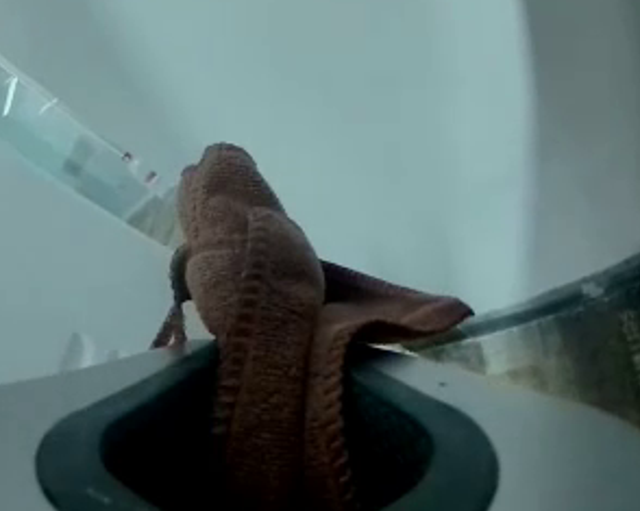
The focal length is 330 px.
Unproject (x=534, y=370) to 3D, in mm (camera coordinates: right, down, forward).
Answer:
(383, 217, 558)

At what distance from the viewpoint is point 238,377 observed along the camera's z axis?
8.7 centimetres

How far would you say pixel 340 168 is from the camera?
0.297m

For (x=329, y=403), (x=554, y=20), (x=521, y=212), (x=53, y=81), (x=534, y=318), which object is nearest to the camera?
(x=329, y=403)

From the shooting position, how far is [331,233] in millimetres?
383

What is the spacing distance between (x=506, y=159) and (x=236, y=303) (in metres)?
0.290

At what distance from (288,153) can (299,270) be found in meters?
0.208

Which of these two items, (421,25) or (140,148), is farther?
(140,148)

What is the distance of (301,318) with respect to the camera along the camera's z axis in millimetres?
97

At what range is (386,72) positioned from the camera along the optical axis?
8.47 inches

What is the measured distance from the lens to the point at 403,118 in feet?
0.815

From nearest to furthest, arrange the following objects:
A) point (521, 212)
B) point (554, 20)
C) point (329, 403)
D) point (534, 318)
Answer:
1. point (329, 403)
2. point (554, 20)
3. point (521, 212)
4. point (534, 318)

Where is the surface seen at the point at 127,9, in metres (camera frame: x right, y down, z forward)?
(-0.135, -0.172, 0.166)

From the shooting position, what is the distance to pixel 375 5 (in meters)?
0.173

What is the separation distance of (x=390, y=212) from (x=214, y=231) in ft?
0.890

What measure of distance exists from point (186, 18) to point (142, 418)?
236mm

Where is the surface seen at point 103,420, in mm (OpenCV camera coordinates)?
(-46, 39, 62)

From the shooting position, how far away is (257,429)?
87 millimetres

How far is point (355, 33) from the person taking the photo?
0.624ft

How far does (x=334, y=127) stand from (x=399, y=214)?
0.431 feet

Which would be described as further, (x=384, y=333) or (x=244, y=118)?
(x=244, y=118)

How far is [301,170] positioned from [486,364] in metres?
0.543

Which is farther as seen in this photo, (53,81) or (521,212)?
(521,212)
